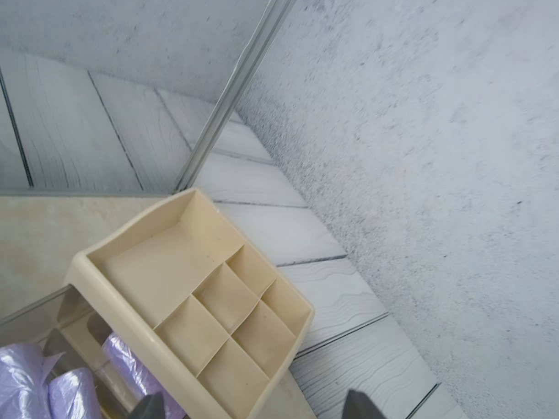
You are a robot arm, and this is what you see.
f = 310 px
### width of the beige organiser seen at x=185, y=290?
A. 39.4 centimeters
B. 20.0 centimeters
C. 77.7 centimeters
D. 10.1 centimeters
B

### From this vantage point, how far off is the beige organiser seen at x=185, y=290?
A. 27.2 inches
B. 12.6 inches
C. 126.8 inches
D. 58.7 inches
B

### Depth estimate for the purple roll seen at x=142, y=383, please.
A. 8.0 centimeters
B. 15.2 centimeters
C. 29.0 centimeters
C

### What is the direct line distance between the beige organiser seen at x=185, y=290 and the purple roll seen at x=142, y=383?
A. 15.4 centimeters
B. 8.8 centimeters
B

